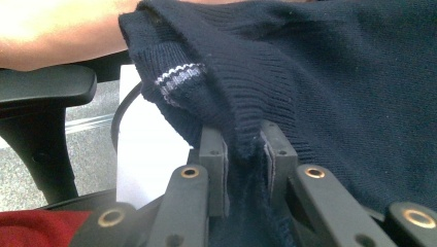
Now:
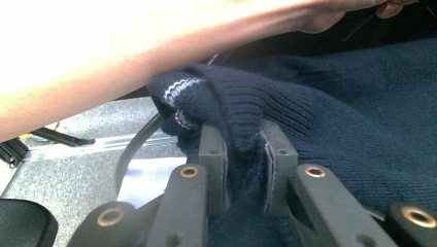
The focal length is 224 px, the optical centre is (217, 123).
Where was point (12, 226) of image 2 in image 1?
[79, 71]
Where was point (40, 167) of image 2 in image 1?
out of view
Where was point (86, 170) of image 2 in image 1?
hidden
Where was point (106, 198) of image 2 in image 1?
hidden
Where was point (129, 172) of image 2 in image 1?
[122, 69]
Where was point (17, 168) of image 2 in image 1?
out of view
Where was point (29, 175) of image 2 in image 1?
out of view
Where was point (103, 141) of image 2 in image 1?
hidden
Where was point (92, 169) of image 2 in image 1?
hidden
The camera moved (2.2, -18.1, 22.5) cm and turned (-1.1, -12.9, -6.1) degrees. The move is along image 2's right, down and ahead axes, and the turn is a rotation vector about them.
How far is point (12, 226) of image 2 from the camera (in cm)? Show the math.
Same point in image 1: (79, 71)
Lens distortion: small
Corrected for the turn = (79, 71) rotated by (1.1, 12.9, 6.1) degrees = (146, 61)
Shift in y = 61 - 226 = -165 px
Pixels from centre = 61 - 123 = -62 px
Depth = (focal length * move down - pixels from centre * move ahead) / shift = (224 * (-18.1) - (-62) * 22.5) / (-165) = (-4054.4 - (-1395)) / (-165) = -2659.4 / (-165) = 16.1 cm
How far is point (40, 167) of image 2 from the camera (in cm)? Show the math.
Same point in image 1: out of view, so can't triangulate
Depth by eye ~ 109.9 cm
